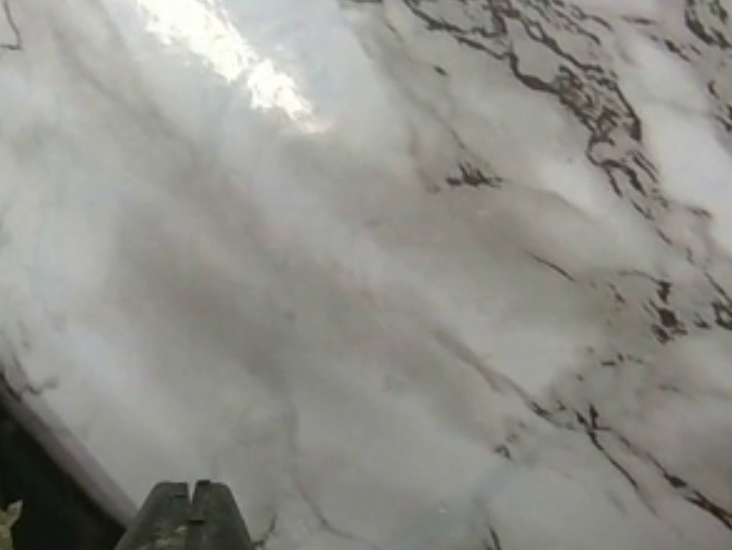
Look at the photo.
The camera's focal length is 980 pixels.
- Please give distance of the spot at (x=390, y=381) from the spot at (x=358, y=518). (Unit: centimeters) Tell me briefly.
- Close to 2.8 cm.
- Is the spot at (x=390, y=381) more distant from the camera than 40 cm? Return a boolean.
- false
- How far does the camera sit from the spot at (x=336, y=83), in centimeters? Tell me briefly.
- Close to 15.4 cm.
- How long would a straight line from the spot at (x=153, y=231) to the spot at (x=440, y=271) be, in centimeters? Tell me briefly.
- I get 5.2 cm.
